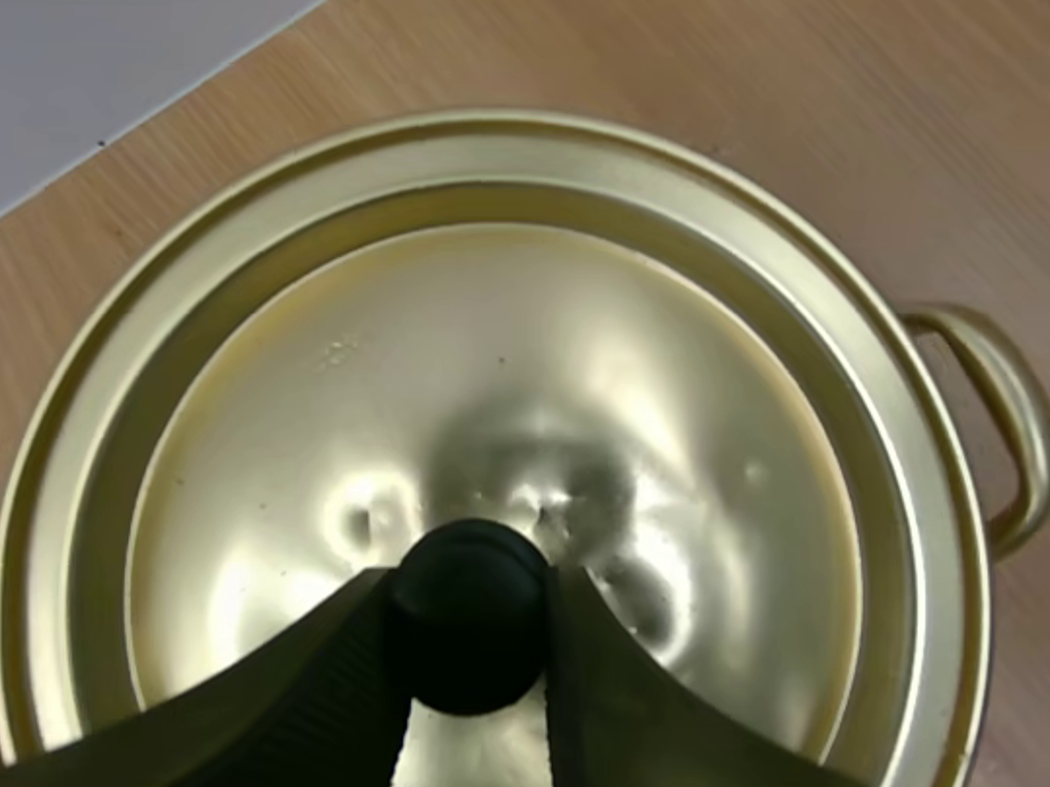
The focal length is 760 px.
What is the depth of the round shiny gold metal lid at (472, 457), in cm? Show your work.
Physical size ≈ 16.6 cm
Endpoints: (40, 411), (974, 512)
Size in pixels = √((974 - 40)² + (512 - 411)²) = 939 px
Depth = focal length × physical size / size in pixels = 760 × 16.6 / 939 = 13.4 cm
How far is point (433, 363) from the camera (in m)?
0.15
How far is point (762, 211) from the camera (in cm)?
13.7
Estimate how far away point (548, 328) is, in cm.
14.5
